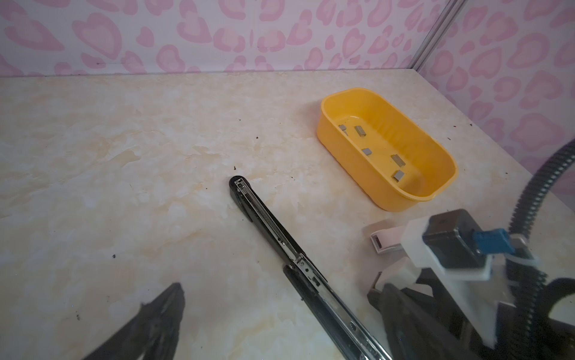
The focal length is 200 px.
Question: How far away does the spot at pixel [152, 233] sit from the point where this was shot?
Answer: 10.4 inches

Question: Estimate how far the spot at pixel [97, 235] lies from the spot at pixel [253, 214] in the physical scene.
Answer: 7.7 inches

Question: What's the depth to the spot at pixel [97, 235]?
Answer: 9.9 inches

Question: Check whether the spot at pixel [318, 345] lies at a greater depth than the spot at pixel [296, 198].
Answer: no

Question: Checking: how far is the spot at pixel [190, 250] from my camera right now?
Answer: 10.3 inches

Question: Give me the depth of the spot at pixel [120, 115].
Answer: 14.4 inches

